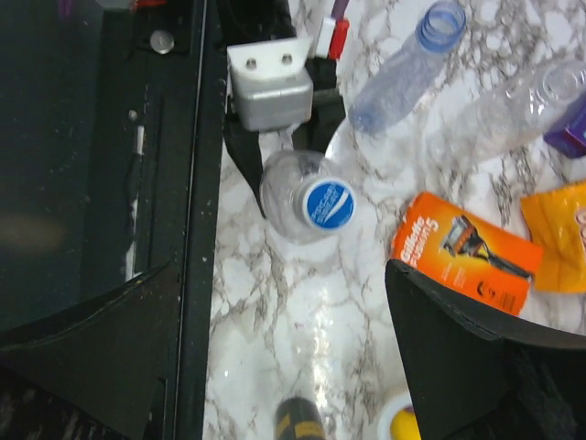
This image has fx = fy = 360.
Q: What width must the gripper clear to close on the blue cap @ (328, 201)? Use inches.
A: About 1.0 in, judging by the image.
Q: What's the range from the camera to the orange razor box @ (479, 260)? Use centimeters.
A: 44.9 cm from the camera.
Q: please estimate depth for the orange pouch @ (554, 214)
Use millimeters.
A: 430 mm from the camera.
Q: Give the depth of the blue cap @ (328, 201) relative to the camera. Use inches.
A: 7.1 in.
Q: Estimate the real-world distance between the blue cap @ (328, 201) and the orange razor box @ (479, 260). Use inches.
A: About 13.7 in.
